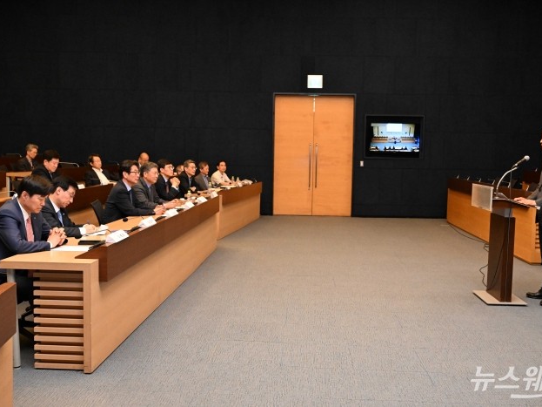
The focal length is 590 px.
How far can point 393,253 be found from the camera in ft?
26.3

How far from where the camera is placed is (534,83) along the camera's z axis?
12.0 m

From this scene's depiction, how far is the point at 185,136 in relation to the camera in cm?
1223

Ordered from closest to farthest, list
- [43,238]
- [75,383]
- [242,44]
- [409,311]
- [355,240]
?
[75,383] → [43,238] → [409,311] → [355,240] → [242,44]

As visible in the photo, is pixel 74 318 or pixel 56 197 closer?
pixel 74 318

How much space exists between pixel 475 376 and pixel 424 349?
52 centimetres

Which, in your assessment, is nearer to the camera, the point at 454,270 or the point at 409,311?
the point at 409,311

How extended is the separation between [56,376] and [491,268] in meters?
3.98

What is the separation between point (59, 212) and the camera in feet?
16.0

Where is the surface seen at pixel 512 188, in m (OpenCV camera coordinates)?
(3.57, -0.22, 8.68)

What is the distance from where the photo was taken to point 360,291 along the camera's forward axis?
582 centimetres

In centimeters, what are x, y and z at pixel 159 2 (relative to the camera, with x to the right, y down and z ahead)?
(-226, -409, 1205)

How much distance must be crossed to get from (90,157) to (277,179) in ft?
13.7

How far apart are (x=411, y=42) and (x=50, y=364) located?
10.3m

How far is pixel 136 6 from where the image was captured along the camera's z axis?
39.6 ft

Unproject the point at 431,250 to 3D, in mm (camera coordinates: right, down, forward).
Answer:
(2250, 660, 8277)

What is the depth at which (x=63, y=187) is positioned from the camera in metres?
4.76

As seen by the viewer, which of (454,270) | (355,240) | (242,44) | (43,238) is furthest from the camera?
(242,44)

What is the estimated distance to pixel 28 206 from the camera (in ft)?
12.8

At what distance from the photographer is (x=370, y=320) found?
485cm

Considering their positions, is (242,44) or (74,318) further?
(242,44)

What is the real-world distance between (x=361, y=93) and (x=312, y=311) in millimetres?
7835

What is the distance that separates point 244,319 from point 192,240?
1.89m
